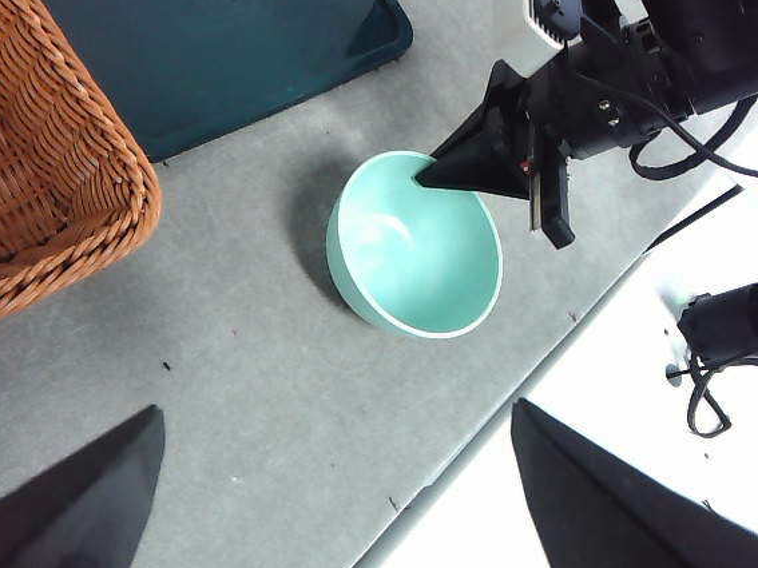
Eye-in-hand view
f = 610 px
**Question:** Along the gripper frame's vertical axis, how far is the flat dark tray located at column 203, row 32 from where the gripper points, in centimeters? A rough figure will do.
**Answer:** Up: 8 cm.

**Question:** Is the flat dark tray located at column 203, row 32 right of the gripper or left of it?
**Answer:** Left.

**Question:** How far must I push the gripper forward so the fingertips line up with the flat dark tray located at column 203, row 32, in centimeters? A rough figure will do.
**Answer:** 33 cm.

